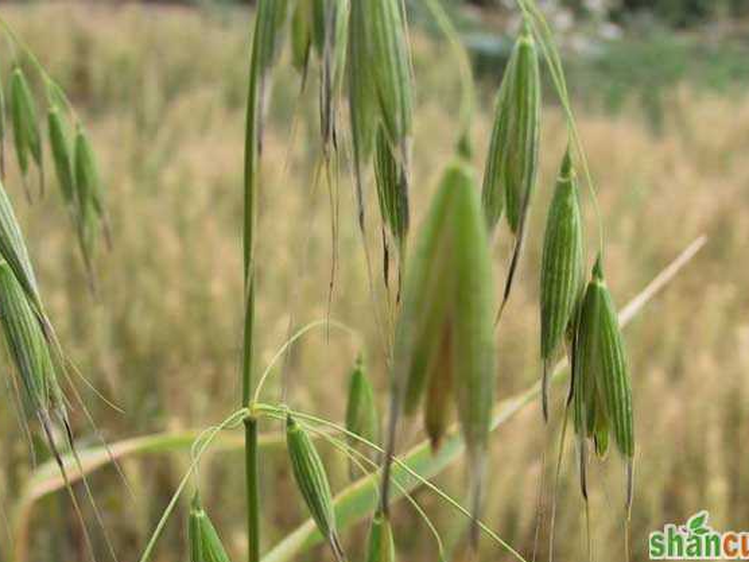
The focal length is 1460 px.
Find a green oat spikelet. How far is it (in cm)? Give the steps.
Position in the image: (454, 313)
Edge pixels: (451, 165), (473, 515)
Apparent size = sqrt((473 - 451)**2 + (515 - 165)**2) = 351 px
Real size ~ 2.6 cm
Distance = focal length * real size / apparent size = 1460 * 2.6 / 351 = 10.8 cm
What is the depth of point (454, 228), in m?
0.11
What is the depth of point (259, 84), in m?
0.13
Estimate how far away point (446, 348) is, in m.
0.11
